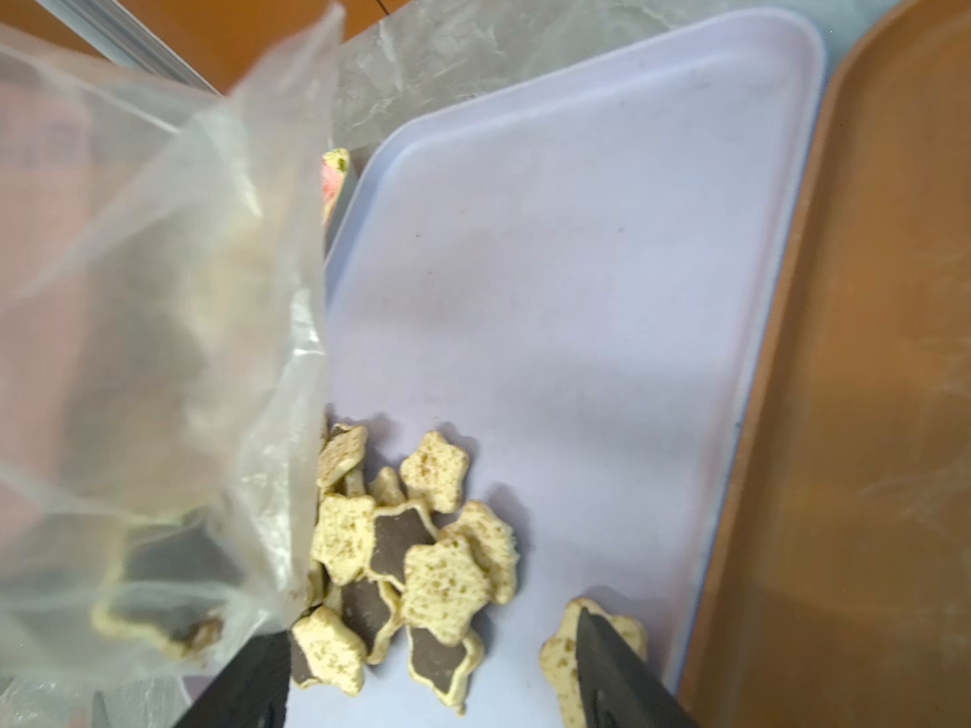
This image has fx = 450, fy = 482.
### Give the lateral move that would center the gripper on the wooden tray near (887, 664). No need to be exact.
Right 0.09 m

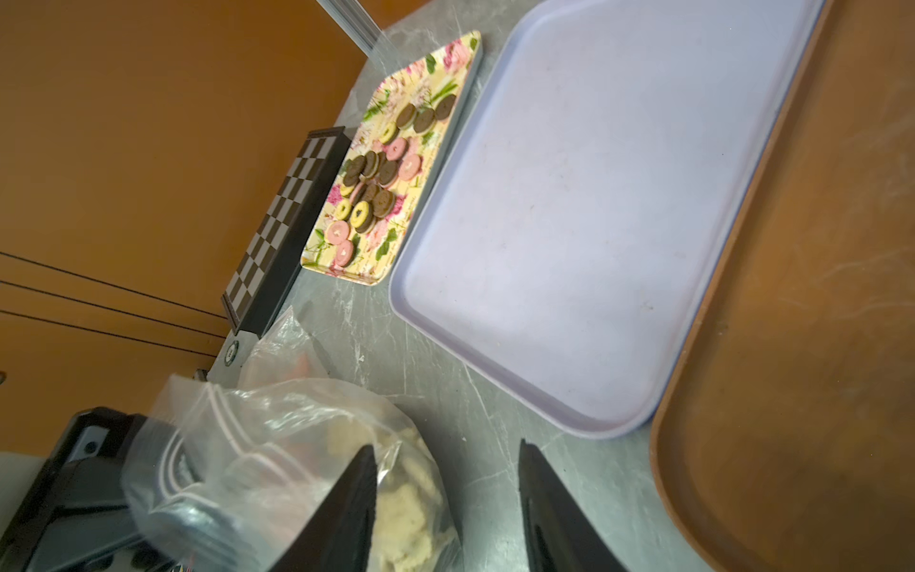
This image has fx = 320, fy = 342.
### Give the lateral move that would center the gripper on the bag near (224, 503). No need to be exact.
Left 0.10 m

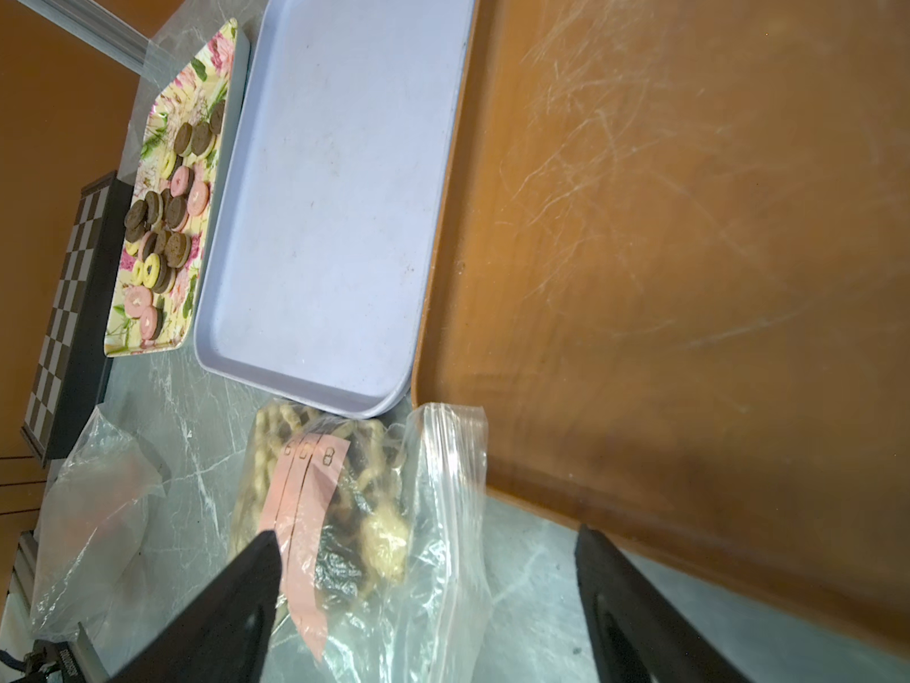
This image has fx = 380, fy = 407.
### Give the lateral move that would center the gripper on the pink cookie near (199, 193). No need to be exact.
Left 0.22 m

